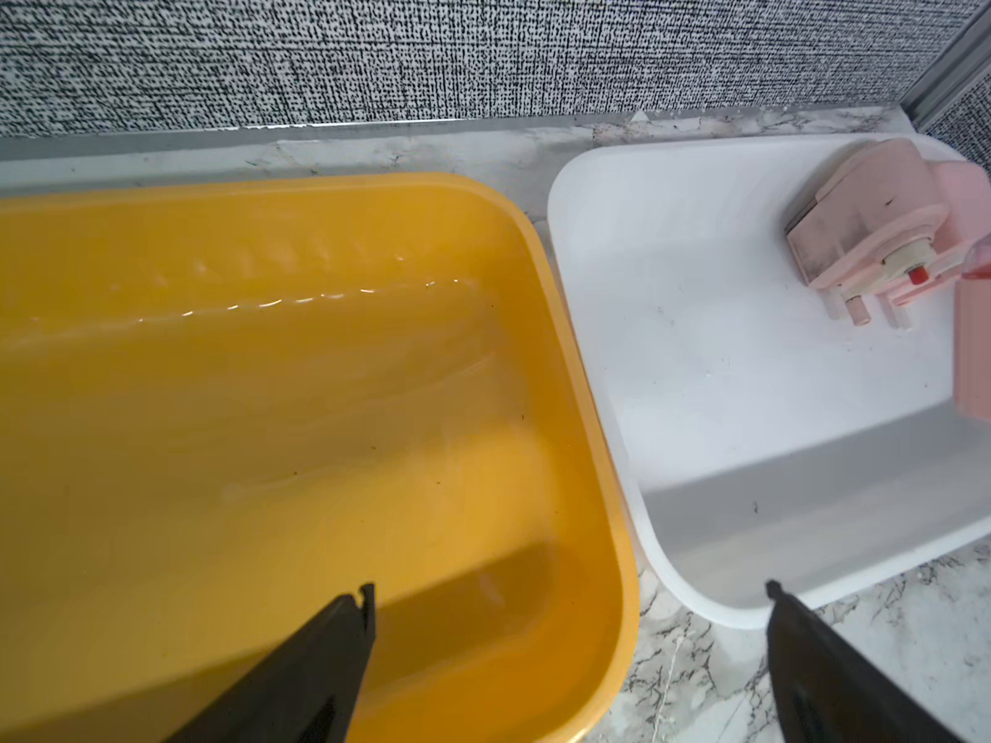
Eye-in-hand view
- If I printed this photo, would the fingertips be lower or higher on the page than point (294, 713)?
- Higher
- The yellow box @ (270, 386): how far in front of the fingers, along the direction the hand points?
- 13.8cm
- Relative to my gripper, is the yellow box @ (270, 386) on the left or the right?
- Left
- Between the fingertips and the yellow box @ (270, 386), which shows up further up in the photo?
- The yellow box @ (270, 386)
